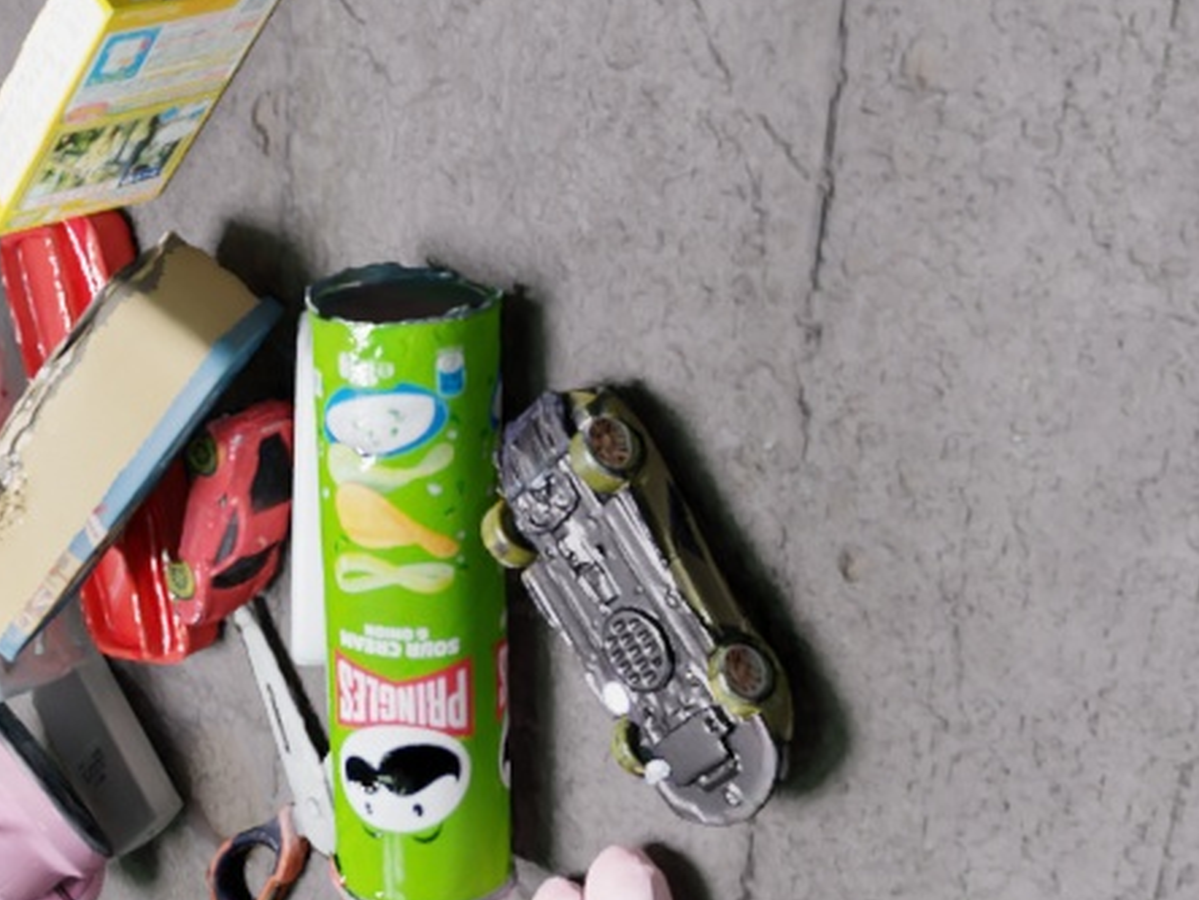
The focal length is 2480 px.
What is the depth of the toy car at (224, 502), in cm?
100.0
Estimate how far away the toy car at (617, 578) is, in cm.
83.4
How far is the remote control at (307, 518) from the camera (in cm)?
95.7
